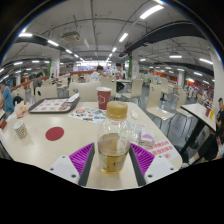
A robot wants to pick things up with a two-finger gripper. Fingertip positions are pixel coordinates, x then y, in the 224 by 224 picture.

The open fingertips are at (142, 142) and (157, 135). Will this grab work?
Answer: No

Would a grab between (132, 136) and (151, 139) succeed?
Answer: No

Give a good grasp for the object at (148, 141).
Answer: [[136, 135], [155, 138]]

